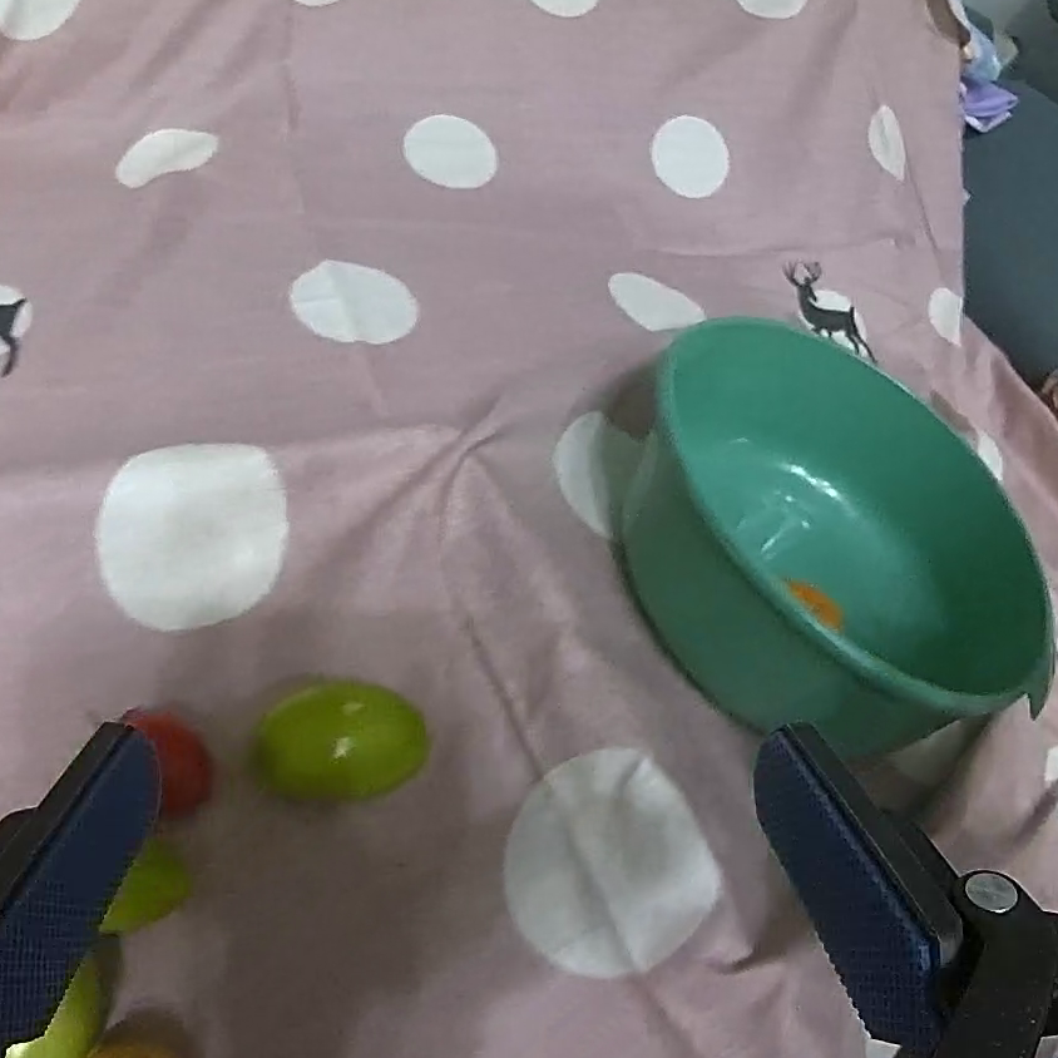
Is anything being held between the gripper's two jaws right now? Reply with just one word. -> No
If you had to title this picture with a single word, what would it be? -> Tidying
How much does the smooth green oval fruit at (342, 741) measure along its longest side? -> 49 mm
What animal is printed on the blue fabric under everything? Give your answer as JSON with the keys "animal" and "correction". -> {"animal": "deer", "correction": "The fabric is pink, not blue."}
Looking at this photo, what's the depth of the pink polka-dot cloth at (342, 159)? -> 465 mm
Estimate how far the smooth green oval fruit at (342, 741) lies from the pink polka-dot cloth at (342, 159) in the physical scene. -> 397 mm
